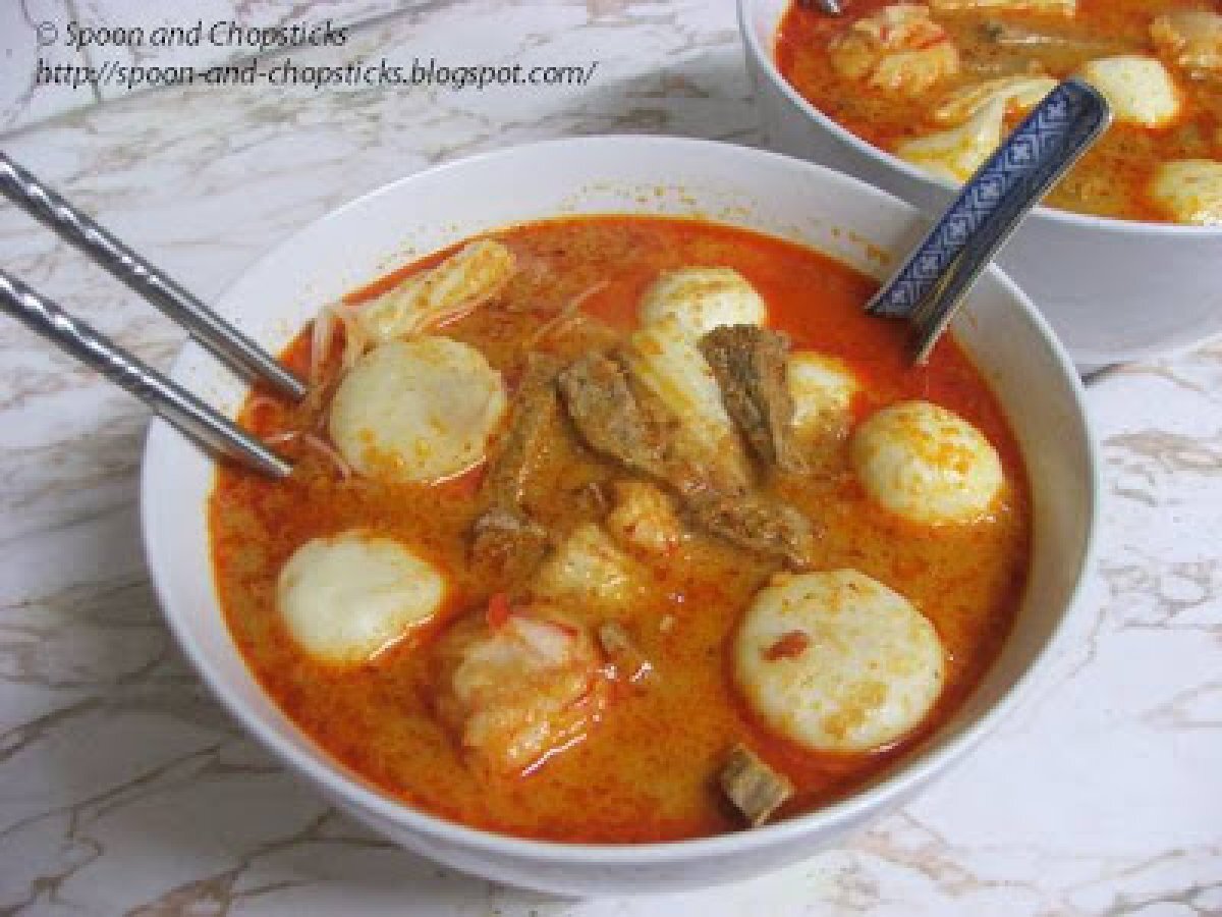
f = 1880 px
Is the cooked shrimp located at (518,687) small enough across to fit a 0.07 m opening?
Yes.
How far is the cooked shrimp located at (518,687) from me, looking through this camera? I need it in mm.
Depth: 341 mm.
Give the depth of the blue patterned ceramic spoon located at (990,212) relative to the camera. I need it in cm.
Roughly 39.1 cm.
